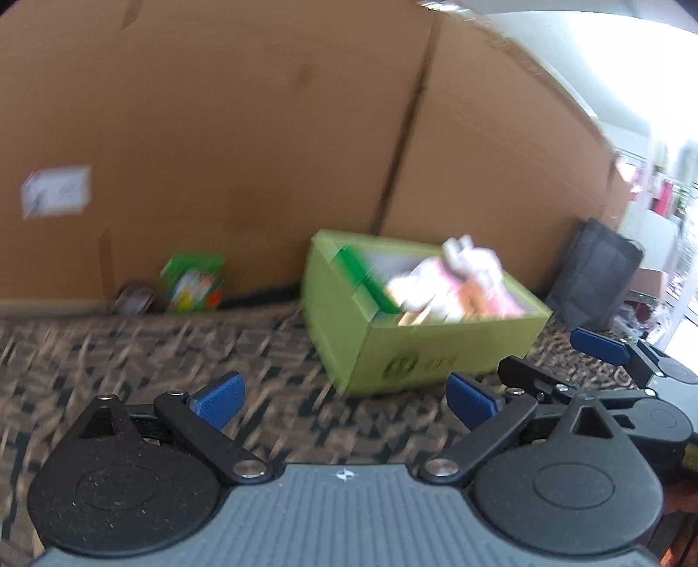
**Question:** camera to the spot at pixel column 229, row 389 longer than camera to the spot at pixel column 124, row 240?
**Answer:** no

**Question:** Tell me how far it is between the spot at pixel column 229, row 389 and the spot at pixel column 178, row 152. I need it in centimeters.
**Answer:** 25.4 centimeters

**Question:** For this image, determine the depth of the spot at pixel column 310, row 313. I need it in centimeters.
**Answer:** 34.5 centimeters

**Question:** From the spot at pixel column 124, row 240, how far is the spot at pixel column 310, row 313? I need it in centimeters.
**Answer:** 21.6 centimeters

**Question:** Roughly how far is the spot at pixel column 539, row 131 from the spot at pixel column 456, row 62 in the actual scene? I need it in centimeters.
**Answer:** 22.5 centimeters

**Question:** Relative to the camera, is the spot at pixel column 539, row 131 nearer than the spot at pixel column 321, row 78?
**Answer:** no

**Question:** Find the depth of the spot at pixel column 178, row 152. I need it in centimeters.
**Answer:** 26.1 centimeters

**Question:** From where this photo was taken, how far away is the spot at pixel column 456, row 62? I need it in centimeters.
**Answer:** 32.5 centimeters

